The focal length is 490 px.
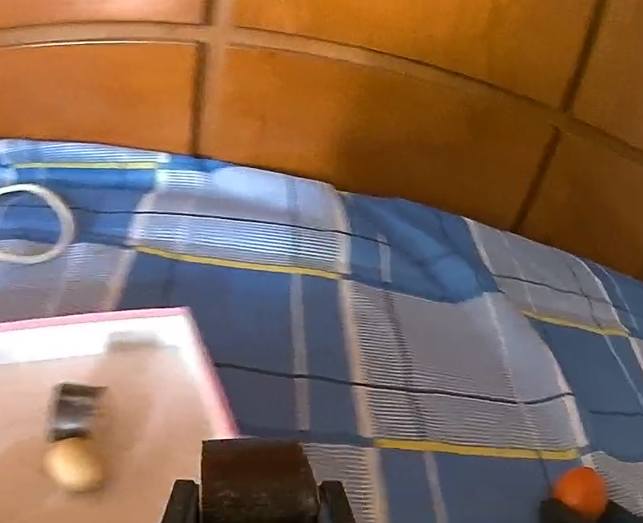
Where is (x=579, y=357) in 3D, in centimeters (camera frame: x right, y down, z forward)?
(24.3, 7.7, 40.9)

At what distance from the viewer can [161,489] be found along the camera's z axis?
0.21 metres

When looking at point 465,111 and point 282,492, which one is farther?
point 465,111

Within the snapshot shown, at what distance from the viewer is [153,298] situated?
332 mm

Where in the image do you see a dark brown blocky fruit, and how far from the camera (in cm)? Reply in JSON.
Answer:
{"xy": [257, 502], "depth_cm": 9.4}

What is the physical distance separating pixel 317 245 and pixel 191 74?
211 mm

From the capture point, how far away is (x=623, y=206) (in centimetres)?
58.0

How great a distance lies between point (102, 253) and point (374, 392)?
8.90 inches

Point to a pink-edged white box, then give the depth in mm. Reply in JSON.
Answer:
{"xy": [68, 337], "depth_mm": 259}

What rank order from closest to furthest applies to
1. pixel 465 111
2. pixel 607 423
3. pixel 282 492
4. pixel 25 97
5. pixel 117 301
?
1. pixel 282 492
2. pixel 117 301
3. pixel 607 423
4. pixel 25 97
5. pixel 465 111

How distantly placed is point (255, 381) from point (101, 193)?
0.25 m

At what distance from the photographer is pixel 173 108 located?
461 mm

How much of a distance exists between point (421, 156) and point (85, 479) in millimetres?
452

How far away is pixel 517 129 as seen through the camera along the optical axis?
0.52 m

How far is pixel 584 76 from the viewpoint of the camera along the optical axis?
48.0 centimetres

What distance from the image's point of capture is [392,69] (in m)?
0.47

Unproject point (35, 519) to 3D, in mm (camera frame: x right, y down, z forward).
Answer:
(-132, 116, 177)

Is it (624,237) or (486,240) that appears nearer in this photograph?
(486,240)

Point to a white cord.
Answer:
(9, 256)

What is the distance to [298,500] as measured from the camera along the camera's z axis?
0.315 feet
